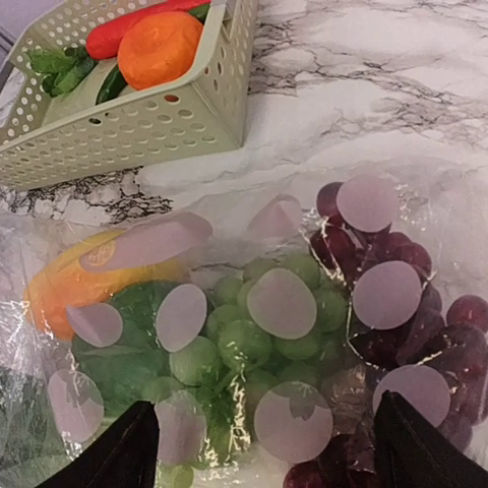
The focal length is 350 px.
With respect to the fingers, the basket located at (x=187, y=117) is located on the left.
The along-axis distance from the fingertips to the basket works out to 5.8 inches.
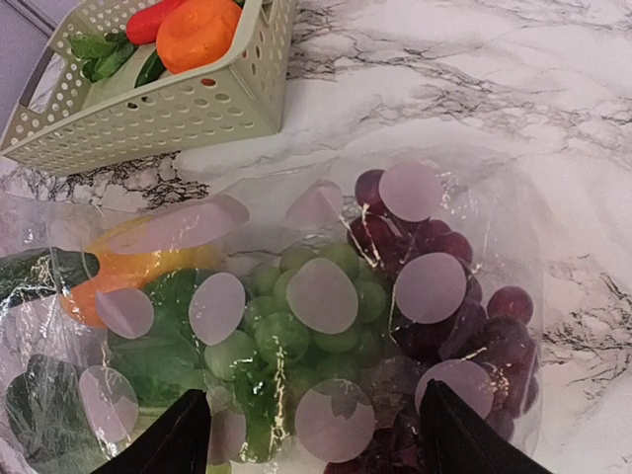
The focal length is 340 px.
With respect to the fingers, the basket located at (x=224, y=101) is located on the left.
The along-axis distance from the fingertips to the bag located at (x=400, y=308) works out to 1.3 inches.
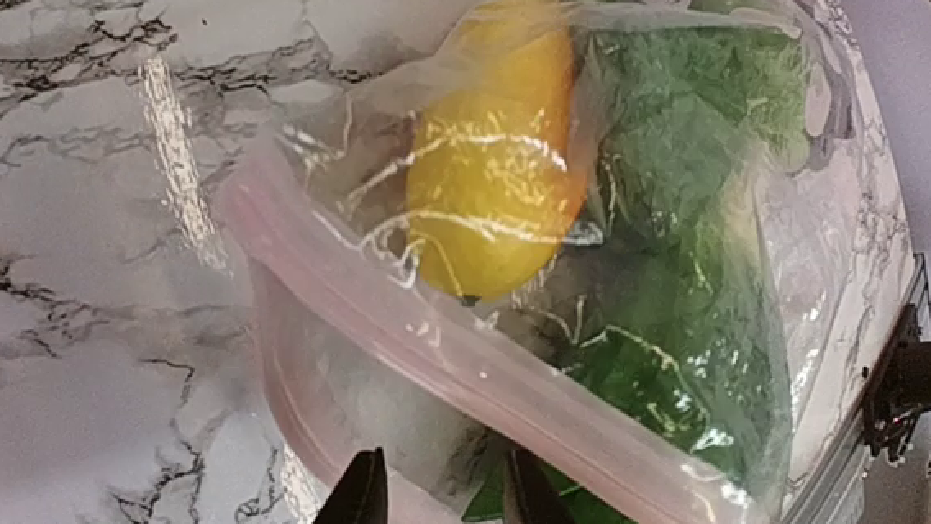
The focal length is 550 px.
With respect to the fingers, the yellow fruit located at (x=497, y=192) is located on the right.
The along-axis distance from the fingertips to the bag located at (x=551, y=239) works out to 2.9 inches.
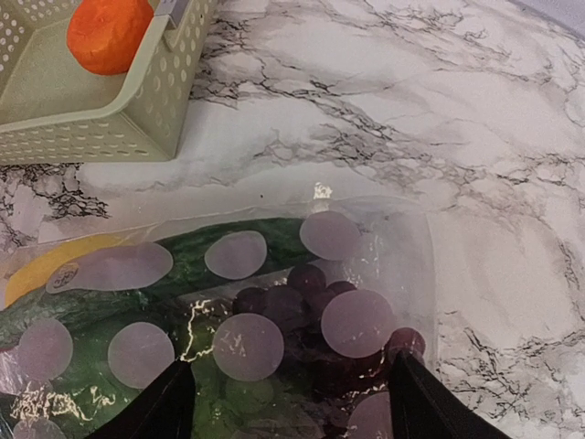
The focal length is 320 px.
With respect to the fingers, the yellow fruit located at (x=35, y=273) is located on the left.
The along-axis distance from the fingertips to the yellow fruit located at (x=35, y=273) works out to 1.8 inches.
